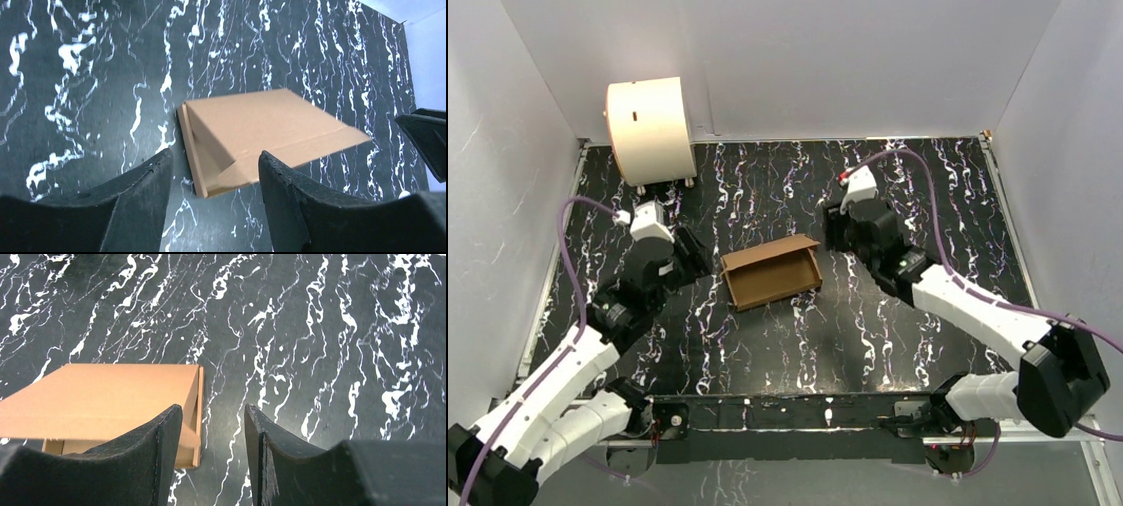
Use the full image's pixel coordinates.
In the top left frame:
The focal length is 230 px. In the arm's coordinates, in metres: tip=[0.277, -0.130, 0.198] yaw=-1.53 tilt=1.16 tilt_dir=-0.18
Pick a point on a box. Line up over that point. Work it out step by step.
Box: pixel (263, 131)
Going straight down, the gripper lands at: (158, 168)
Offset right in the image: about 0.099 m
Offset up in the image: about 0.040 m
Image right, in the arm's axes = (cos(yaw), sin(yaw)) = (cos(-1.53), sin(-1.53)) = (0.041, -0.999)
Image up, in the arm's axes = (-sin(yaw), cos(yaw)) = (0.999, 0.041)
Move = offset right * image right + offset up * image up = 0.099 * (0.041, -0.999) + 0.040 * (0.999, 0.041) = (0.044, -0.097) m
Target = tip + move = (0.277, -0.130) + (0.044, -0.097) = (0.321, -0.227) m
Length of the move = sqrt(0.044^2 + (-0.097)^2) = 0.107 m
Lined up already (within 0.02 m)? 0.107 >= 0.02, so no
